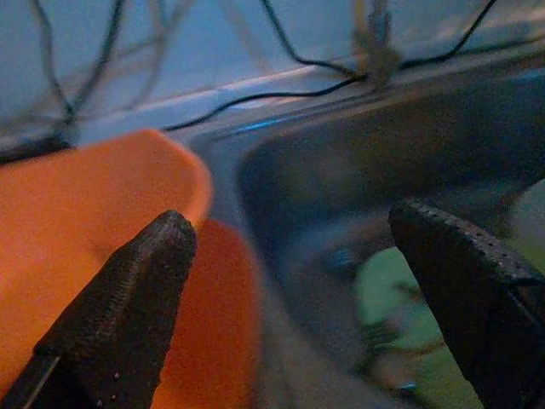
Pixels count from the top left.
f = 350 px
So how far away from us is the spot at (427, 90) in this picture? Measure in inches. The camera is separated from the spot at (427, 90) by 17.7 inches.
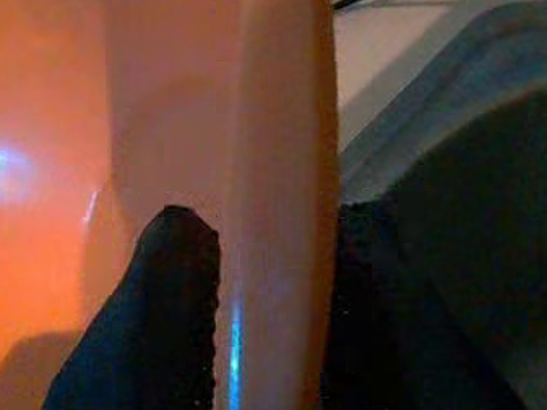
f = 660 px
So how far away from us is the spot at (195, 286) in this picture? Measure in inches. The camera is separated from the spot at (195, 286) by 3.1 inches.
